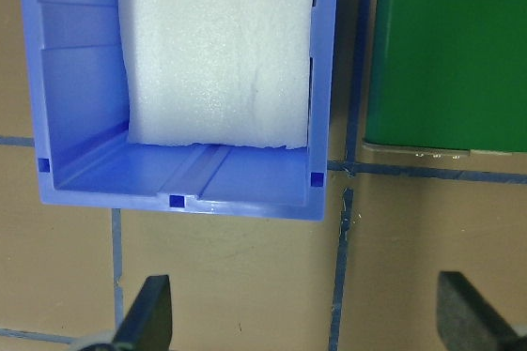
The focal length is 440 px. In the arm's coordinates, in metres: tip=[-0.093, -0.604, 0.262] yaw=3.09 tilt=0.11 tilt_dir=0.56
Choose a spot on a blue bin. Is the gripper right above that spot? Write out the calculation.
Blue bin: at (87, 163)
Going straight down, the gripper lands at: (304, 177)
Gap right in the image: about -0.174 m
Gap up in the image: about -0.001 m
Image right, in the arm's axes = (cos(yaw), sin(yaw)) = (cos(3.09), sin(3.09)) = (-0.999, 0.052)
Image up, in the arm's axes = (-sin(yaw), cos(yaw)) = (-0.052, -0.999)
Move = gap right * image right + gap up * image up = -0.174 * (-0.999, 0.052) + (-0.001) * (-0.052, -0.999) = (0.174, -0.008) m
Goal = tip + move = (-0.093, -0.604) + (0.174, -0.008) = (0.081, -0.612) m
Distance to move = sqrt(0.174^2 + (-0.008)^2) = 0.174 m
Lined up (within 0.02 m)? 0.174 >= 0.02, so no
